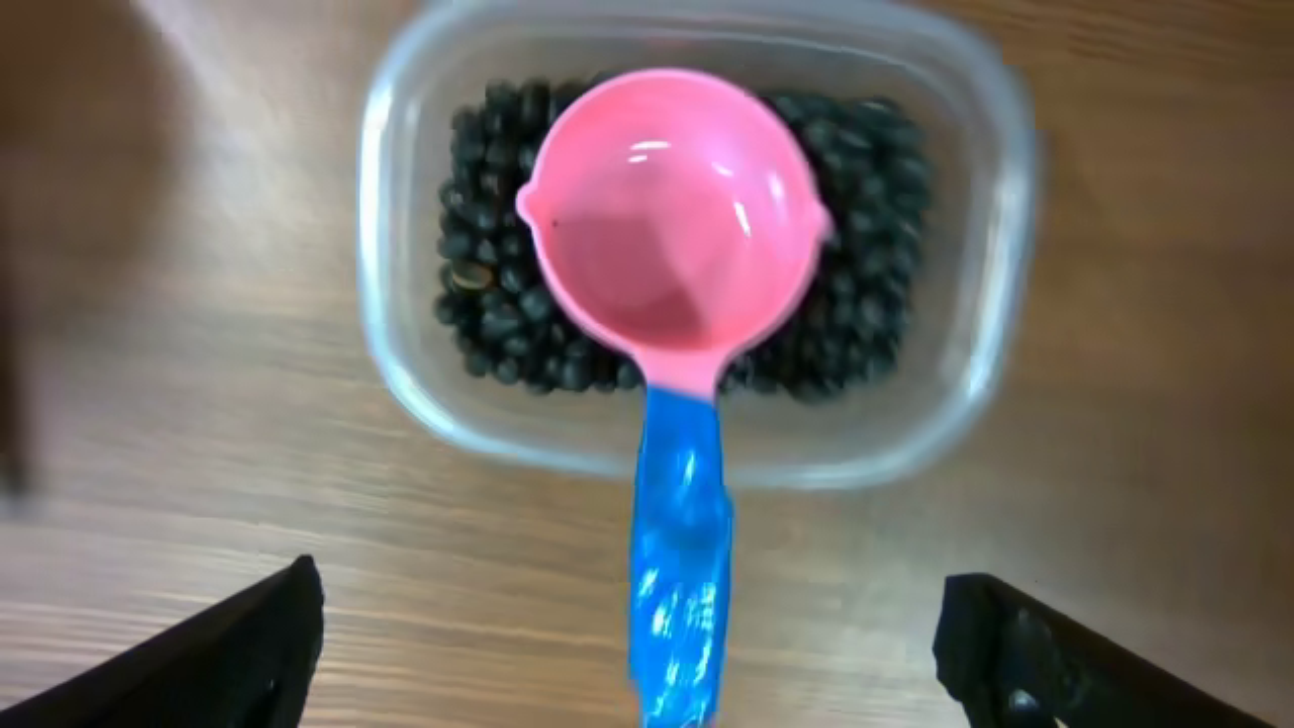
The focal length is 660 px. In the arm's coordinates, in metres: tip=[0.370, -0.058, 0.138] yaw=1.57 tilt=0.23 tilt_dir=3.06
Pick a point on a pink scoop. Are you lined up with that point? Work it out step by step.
Pink scoop: pixel (678, 223)
Where the gripper would land: (635, 444)
Gap right in the picture ~ 0.012 m
Gap up in the picture ~ 0.055 m
Picture right, in the arm's axes = (cos(yaw), sin(yaw)) = (cos(1.57), sin(1.57)) = (0.001, 1.000)
Picture up, in the arm's axes = (-sin(yaw), cos(yaw)) = (-1.000, 0.001)
Move = gap right * picture right + gap up * picture up = 0.012 * (0.001, 1.000) + 0.055 * (-1.000, 0.001) = (-0.055, 0.012) m
Target = tip + move = (0.370, -0.058) + (-0.055, 0.012) = (0.315, -0.046) m
Length of the move = sqrt((-0.055)**2 + 0.012**2) = 0.056 m
Lined up (within 0.02 m)? 0.056 >= 0.02, so no
